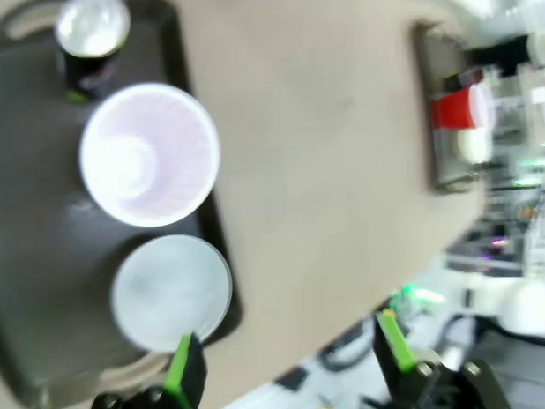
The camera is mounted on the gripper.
Comparing how far point (342, 98) and the cup at (151, 154) are from the camera, the farther is point (342, 98).
Of point (61, 307) and point (207, 263), the camera is closer to point (61, 307).
Behind point (42, 77), at a greater camera distance, sits point (295, 323), by 0.209 metres.
From the lens, point (264, 331) is about 0.412 metres away.
The photo places point (61, 104) at a depth of 0.253 metres.
As the crow flies, point (61, 104) to the cup at (151, 154) is 0.108 metres.
Point (61, 307) and point (342, 98) sit about 0.480 metres from each other.
